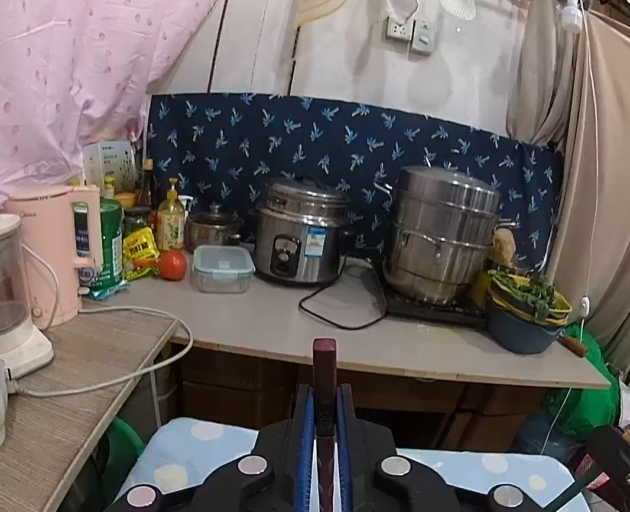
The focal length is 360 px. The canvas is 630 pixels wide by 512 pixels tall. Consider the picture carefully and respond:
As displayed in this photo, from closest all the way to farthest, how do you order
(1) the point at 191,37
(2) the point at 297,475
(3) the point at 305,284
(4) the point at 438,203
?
(2) the point at 297,475 → (4) the point at 438,203 → (3) the point at 305,284 → (1) the point at 191,37

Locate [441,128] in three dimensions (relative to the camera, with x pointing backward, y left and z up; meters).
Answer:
(-1.078, -0.401, 0.422)

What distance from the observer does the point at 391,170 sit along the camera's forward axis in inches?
44.32

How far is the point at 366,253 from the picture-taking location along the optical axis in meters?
1.253

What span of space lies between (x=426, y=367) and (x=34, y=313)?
75.7cm

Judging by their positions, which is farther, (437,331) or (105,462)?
(437,331)

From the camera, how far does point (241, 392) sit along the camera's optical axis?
0.816 m

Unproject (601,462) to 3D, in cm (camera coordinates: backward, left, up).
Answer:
(-11.0, -13.7, -9.3)

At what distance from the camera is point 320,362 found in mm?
108

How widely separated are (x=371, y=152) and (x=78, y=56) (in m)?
0.898

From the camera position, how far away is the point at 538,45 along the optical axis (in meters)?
0.977

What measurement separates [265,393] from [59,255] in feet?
1.832

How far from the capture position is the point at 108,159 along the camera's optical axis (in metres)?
0.938

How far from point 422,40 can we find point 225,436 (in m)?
1.289

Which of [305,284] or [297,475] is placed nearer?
[297,475]

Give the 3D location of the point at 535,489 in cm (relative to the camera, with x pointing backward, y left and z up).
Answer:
(-39.2, -33.9, -34.5)

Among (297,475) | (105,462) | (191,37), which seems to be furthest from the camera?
(191,37)

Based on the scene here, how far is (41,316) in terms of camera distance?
51.4cm

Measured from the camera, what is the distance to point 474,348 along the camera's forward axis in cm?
77.6

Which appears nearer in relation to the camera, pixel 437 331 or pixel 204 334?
pixel 204 334

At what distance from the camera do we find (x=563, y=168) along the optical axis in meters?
1.044

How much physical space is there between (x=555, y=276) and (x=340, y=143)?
85.4 centimetres

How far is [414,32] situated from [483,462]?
126.2 cm
